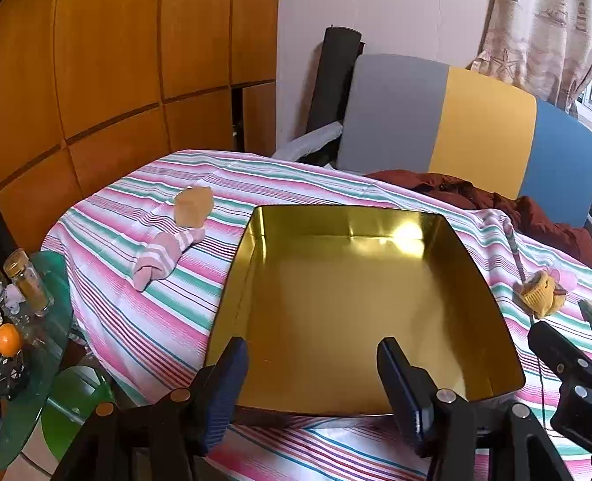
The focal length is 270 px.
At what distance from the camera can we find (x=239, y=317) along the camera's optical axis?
0.277 metres

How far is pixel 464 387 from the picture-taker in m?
0.200

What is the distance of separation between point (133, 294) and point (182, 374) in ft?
0.467

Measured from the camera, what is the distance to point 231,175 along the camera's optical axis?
0.592 m

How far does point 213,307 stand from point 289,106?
139.8 centimetres

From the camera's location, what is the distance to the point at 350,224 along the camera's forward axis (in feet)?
1.264

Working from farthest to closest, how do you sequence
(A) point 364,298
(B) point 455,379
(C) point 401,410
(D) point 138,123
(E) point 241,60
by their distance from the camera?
1. (E) point 241,60
2. (D) point 138,123
3. (A) point 364,298
4. (B) point 455,379
5. (C) point 401,410

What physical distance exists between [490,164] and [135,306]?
1.106 meters

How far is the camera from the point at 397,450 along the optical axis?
0.522 feet

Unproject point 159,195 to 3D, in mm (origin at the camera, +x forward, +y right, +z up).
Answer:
(527, -291, 101)

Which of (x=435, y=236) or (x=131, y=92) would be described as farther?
(x=131, y=92)

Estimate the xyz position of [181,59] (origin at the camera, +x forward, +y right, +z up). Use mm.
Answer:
(771, -422, 669)

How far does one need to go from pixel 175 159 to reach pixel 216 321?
0.646 meters

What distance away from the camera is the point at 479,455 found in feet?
0.464

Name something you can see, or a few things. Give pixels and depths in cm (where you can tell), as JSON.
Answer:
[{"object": "tin", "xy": [247, 270], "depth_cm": 33.1}, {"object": "tan block", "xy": [193, 208], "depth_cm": 42.6}, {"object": "orange", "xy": [7, 340]}]

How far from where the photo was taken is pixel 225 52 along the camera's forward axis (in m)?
0.933

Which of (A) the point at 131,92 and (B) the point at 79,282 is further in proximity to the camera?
(A) the point at 131,92

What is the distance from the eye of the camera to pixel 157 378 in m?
0.219
